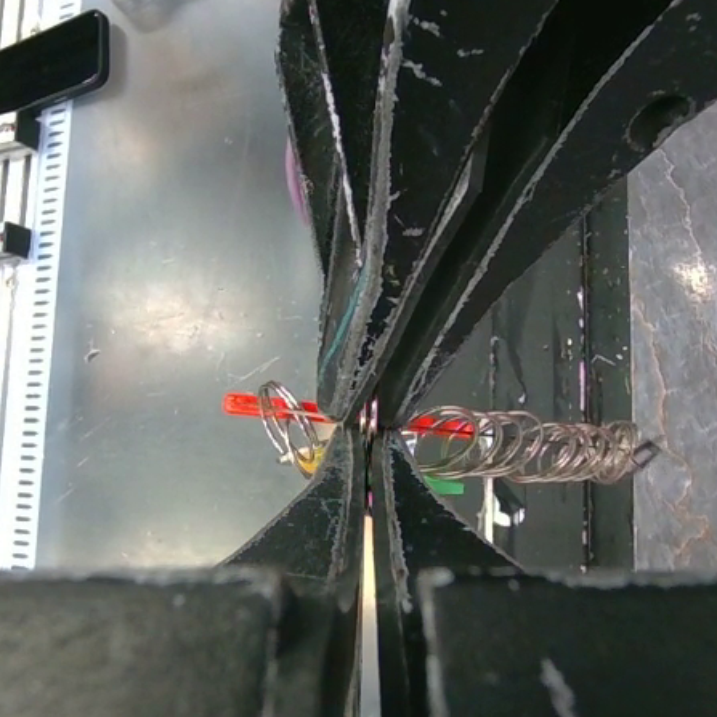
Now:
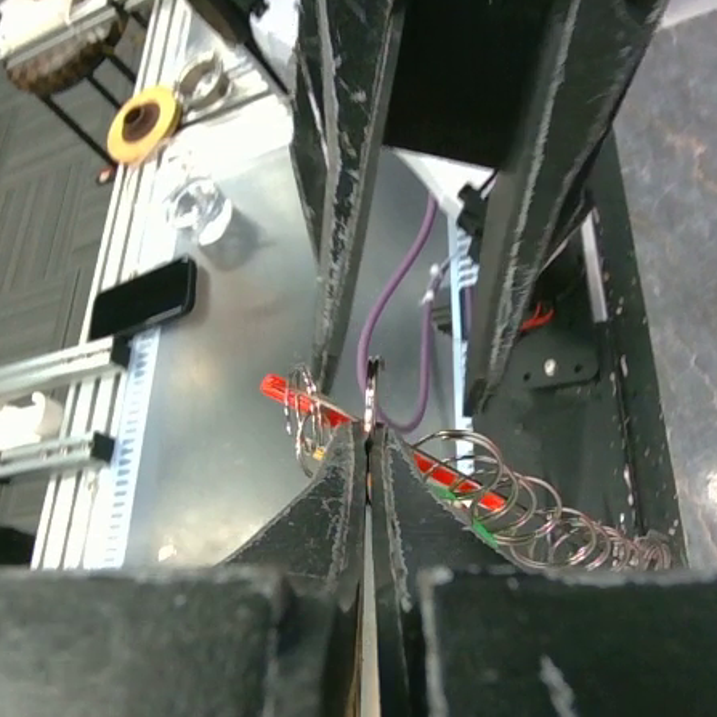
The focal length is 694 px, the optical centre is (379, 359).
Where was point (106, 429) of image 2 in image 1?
[20, 219]
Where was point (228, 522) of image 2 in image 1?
[157, 326]
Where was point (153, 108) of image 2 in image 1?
out of view
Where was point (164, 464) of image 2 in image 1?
[88, 258]
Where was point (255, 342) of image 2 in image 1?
[181, 123]
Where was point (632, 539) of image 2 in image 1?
[578, 364]
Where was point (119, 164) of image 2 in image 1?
out of view
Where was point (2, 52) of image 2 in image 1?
out of view
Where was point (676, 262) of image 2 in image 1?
hidden
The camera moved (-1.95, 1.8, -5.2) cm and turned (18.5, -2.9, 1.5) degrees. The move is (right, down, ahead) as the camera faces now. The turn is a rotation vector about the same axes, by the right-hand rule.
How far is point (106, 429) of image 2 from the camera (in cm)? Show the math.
In image 1: (20, 219)
Lens distortion: small
Without the rotation = (20, 219) rotated by (-18.5, 2.9, -1.5) degrees = (66, 455)
Shift in x = 66 - 106 = -40 px
Pixels from centre = 66 - 379 = -313 px
Depth = (focal length * move right - pixels from centre * move ahead) / shift = (694 * (-1.95) - (-313) * (-5.2)) / (-40) = (-1353.3 - 1627.6) / (-40) = -2980.9 / (-40) = 74.5 cm
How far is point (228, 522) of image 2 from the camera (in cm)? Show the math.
In image 1: (157, 326)
Lens distortion: small
Without the rotation = (157, 326) rotated by (-18.5, 2.9, -1.5) degrees = (190, 560)
Shift in x = 190 - 228 = -38 px
Pixels from centre = 190 - 379 = -189 px
Depth = (focal length * move right - pixels from centre * move ahead) / shift = (694 * (-1.95) - (-189) * (-5.2)) / (-38) = (-1353.3 - 982.8) / (-38) = -2336.1 / (-38) = 61.5 cm
